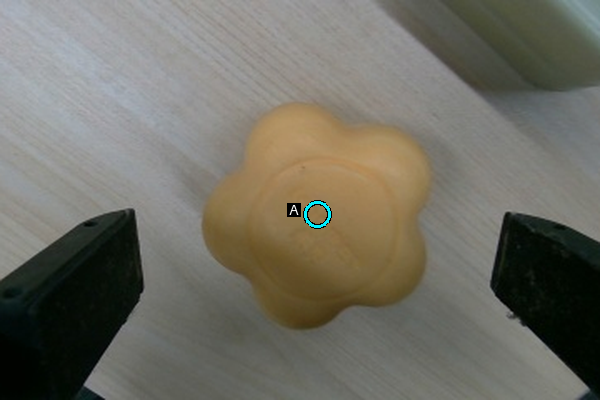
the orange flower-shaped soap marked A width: 2.4 inches.
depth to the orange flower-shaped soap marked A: 3.7 inches.
